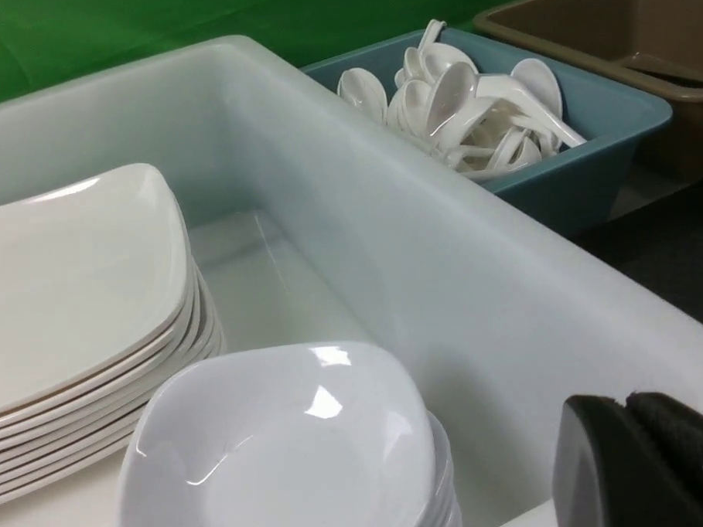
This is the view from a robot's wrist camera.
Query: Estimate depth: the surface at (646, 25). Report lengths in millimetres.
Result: 767 millimetres.
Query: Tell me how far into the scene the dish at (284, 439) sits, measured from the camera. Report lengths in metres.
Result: 0.31 metres.
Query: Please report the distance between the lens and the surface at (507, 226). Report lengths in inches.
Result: 11 inches.
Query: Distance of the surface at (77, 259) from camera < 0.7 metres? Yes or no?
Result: Yes.
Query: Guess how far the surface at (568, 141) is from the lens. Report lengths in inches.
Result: 20 inches.
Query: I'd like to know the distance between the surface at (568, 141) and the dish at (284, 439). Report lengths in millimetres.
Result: 319 millimetres.
